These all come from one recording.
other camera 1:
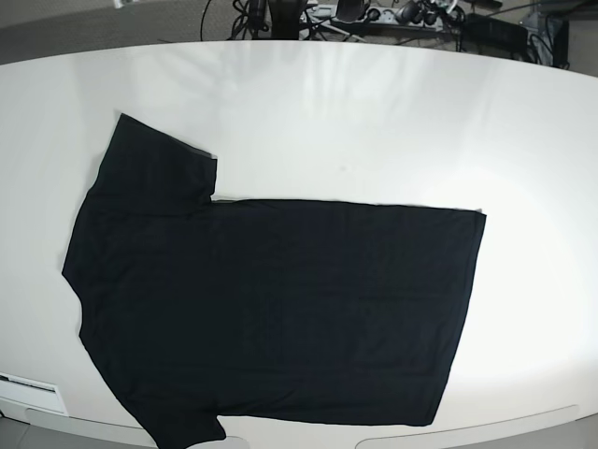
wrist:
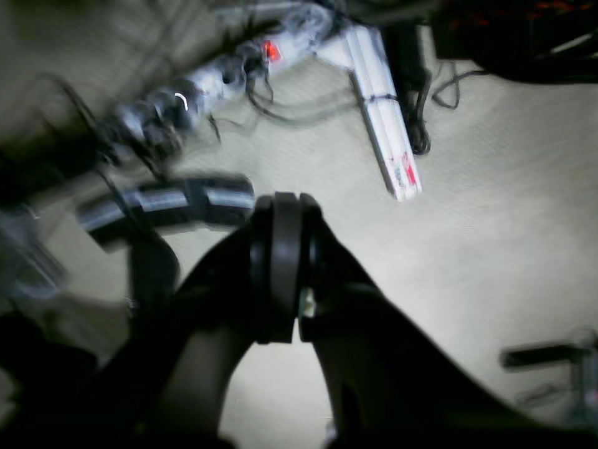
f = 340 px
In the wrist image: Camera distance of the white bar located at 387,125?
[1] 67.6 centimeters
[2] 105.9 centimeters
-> [1]
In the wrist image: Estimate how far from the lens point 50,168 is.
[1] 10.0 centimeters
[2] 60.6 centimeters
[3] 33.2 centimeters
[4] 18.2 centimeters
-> [2]
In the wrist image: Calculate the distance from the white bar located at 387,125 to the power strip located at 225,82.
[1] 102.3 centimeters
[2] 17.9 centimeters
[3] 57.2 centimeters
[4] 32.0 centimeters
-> [4]
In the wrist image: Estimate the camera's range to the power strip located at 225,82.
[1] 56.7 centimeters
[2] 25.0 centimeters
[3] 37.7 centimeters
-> [1]
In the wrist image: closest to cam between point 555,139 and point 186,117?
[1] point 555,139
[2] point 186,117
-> [2]
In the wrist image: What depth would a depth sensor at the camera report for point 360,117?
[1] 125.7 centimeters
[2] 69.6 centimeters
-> [2]
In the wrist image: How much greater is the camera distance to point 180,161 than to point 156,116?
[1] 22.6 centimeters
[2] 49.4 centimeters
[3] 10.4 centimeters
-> [3]
